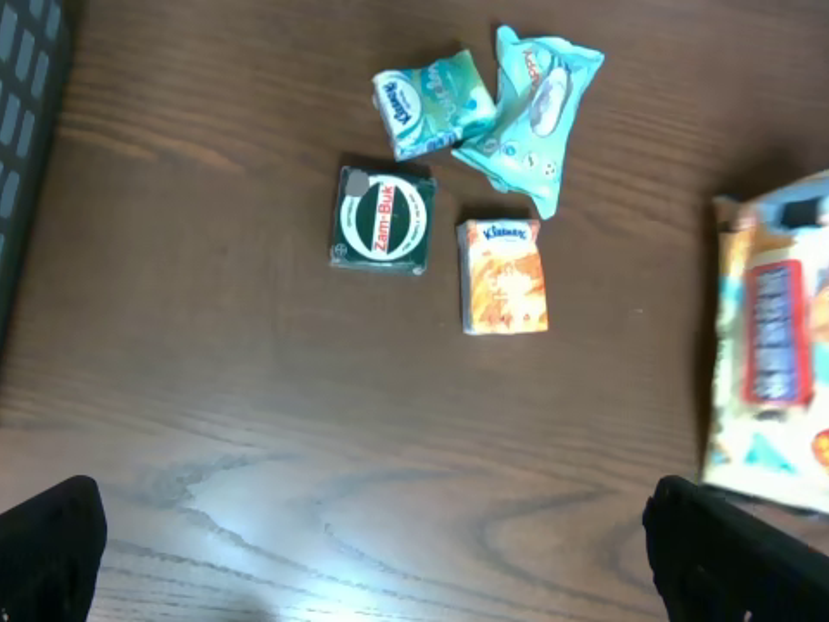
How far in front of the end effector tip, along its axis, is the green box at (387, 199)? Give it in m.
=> 0.286
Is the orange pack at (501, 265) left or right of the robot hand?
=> right
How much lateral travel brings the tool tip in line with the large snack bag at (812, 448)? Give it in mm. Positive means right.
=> 296
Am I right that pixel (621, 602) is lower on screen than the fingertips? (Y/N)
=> Y
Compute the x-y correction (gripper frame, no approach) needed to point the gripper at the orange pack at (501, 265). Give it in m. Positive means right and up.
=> 0.083, -0.058
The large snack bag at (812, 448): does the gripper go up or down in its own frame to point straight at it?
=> down
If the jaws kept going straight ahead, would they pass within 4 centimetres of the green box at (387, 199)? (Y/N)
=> Y
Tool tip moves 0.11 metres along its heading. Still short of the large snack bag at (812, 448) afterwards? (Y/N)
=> Y
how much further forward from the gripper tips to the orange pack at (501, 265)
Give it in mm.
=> 263
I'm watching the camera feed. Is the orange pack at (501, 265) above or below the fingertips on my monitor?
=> above
